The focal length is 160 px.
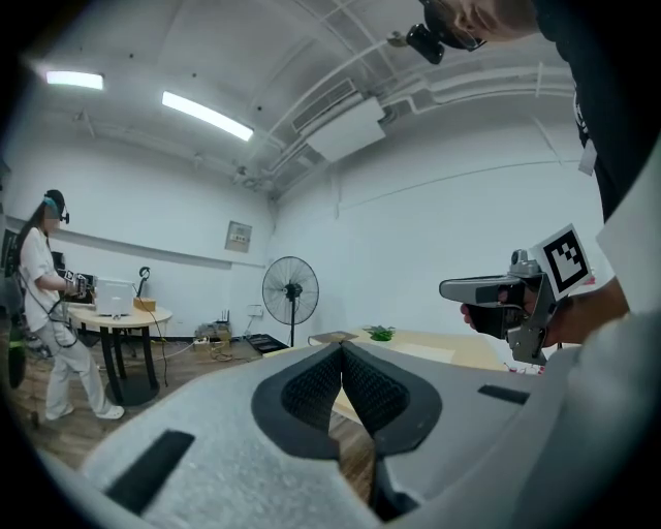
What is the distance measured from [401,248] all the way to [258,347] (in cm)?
243.7

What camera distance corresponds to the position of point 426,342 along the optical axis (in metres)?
0.82

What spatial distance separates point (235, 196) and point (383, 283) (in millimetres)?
2808

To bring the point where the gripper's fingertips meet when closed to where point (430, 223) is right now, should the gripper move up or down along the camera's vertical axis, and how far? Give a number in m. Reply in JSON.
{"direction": "up", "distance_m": 0.417}

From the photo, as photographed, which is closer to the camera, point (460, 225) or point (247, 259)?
point (460, 225)

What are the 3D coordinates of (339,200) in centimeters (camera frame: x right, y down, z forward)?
(7.6, -84.3, 197.6)

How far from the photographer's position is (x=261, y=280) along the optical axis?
2.81m

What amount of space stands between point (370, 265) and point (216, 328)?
2398 mm

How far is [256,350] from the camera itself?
2.09m

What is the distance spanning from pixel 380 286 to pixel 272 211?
2626 millimetres

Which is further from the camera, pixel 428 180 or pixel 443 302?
pixel 428 180

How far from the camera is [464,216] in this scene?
104.7 cm

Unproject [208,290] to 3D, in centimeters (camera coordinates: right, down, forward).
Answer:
(-200.9, 42.1, 209.6)

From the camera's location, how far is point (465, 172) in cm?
104.0

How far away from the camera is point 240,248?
8.218 feet

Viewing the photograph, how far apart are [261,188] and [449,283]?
3.31 m

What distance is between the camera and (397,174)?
148.8 centimetres

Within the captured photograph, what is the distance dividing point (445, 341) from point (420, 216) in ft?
3.46

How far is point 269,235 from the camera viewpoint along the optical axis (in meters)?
2.92

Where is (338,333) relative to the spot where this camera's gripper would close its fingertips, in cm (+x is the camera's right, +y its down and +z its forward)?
(1.8, 33.0, 71.9)

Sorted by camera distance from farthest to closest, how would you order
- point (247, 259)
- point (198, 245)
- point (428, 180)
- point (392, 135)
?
point (247, 259) > point (198, 245) > point (392, 135) > point (428, 180)

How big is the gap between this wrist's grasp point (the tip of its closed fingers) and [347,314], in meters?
1.63

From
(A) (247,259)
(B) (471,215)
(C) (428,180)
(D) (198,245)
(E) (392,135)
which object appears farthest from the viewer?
(A) (247,259)

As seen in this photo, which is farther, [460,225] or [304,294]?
[304,294]

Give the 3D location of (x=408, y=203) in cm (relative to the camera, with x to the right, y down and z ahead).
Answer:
(72.9, -60.1, 138.0)

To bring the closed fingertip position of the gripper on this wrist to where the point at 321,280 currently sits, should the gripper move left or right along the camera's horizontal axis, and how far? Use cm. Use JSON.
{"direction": "left", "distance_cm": 15.8}

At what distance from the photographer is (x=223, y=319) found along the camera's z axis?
215.1 cm
